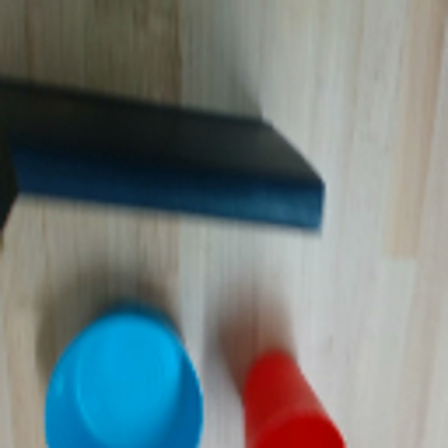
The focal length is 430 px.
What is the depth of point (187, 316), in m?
0.355
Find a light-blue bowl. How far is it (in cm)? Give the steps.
Position in the image: (124, 390)
Edge pixels: (50, 379), (197, 379)
Size in the image = 197 - 50 = 147 px
True size: about 11.1 cm
Depth = focal length * true size / size in the image = 430 * 11.1 / 147 = 32.5 cm
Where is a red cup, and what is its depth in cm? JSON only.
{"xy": [288, 407], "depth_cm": 29.2}
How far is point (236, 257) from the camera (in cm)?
34.8
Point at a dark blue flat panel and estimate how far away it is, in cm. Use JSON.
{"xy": [166, 166], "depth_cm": 19.6}
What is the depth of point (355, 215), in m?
0.349
